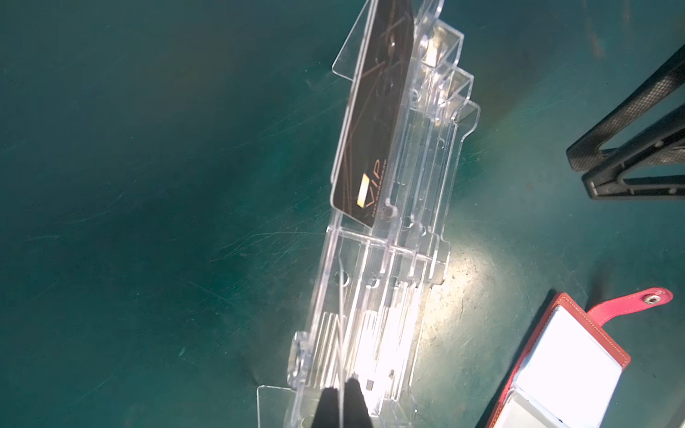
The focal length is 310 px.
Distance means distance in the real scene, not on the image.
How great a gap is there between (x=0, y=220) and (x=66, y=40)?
0.094 metres

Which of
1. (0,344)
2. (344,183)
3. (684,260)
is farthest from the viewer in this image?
(684,260)

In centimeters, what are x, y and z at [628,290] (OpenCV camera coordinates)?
(26.2, 6.5, 28.4)

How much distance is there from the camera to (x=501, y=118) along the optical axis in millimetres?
239

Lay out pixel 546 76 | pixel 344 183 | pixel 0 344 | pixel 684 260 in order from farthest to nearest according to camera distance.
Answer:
1. pixel 684 260
2. pixel 546 76
3. pixel 0 344
4. pixel 344 183

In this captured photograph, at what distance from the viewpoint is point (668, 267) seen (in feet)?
0.978

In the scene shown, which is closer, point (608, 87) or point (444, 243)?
point (444, 243)

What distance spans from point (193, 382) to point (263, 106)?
0.530 feet

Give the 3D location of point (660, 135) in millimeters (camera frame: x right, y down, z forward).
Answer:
(165, -39, 160)

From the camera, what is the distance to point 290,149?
194mm

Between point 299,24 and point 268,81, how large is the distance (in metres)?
0.041

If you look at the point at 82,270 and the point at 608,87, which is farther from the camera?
the point at 608,87

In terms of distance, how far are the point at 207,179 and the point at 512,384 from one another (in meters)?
0.271

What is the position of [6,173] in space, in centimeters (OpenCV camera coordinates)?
(-17.3, -2.0, 15.4)

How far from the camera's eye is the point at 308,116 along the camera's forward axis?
196 millimetres

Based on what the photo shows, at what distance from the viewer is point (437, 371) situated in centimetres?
23.1

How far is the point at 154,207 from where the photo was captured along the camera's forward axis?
0.173m

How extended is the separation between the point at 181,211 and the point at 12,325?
0.097 m

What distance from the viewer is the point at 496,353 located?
0.245 metres

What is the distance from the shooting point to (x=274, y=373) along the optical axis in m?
0.196

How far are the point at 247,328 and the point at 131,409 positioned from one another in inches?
2.90

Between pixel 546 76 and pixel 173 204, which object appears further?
pixel 546 76

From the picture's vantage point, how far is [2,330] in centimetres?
15.5
